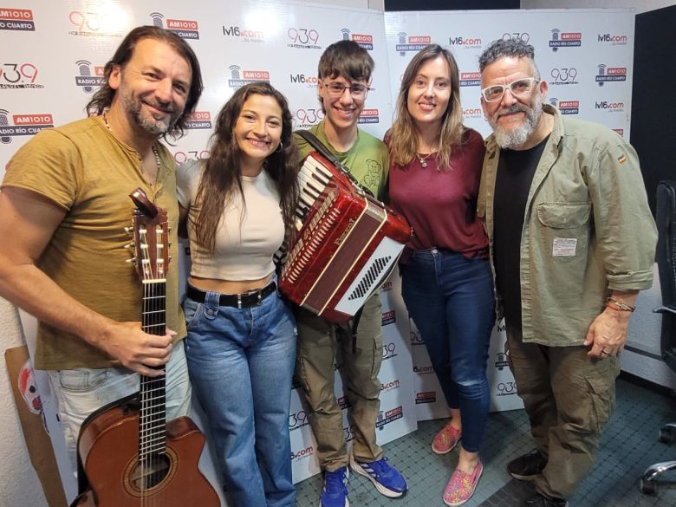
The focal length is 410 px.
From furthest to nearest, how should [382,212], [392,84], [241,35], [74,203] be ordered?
1. [392,84]
2. [241,35]
3. [382,212]
4. [74,203]

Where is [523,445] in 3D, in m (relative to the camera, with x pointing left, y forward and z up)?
(-1.02, 2.24, -1.06)

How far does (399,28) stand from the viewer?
92.4 inches

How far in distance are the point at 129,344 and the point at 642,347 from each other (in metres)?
3.05

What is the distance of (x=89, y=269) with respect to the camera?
1.14 metres

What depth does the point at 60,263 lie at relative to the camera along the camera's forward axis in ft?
3.68

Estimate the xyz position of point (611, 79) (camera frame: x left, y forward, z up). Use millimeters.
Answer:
(-1748, 2596, 1113)

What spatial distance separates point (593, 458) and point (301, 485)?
136 centimetres

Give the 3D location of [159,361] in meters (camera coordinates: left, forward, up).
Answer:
(0.51, 1.16, -0.31)

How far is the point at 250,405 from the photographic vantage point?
1563 millimetres

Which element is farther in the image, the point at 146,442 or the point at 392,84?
the point at 392,84

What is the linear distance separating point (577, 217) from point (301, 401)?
59.3 inches

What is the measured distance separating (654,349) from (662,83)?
166cm

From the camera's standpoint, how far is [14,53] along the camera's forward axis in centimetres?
145

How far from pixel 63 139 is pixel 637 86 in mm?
3132

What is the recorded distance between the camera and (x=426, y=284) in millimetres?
1828

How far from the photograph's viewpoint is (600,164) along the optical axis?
1.38 meters

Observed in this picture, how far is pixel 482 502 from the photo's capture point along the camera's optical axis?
1.90 metres

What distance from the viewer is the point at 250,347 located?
156cm

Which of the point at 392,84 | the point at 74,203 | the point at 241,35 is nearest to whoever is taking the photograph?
the point at 74,203

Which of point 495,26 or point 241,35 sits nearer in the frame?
point 241,35

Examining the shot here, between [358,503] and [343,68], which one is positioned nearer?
[343,68]

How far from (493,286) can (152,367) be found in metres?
1.37
